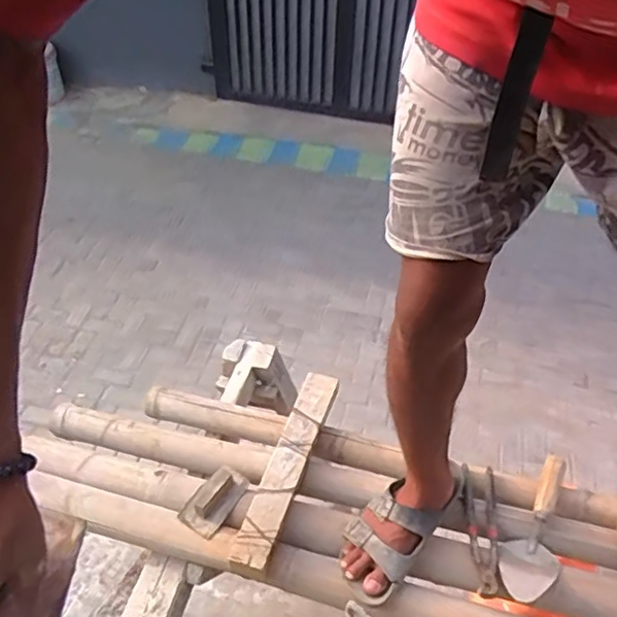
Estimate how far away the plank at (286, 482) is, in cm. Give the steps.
Endpoints: (322, 375), (244, 567)
True size ~ 33.4 cm
Size in pixels = sqrt((322 - 244)**2 + (567 - 375)**2) = 207 px
Focal length ~ 640 px
Depth = focal length * true size / size in pixels = 640 * 33.4 / 207 = 103.3 cm
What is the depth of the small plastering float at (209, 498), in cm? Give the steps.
Endpoints: (237, 472), (192, 529)
True size ~ 11.6 cm
Size in pixels = sqrt((237 - 192)**2 + (529 - 472)**2) = 73 px
Depth = focal length * true size / size in pixels = 640 * 11.6 / 73 = 101.7 cm
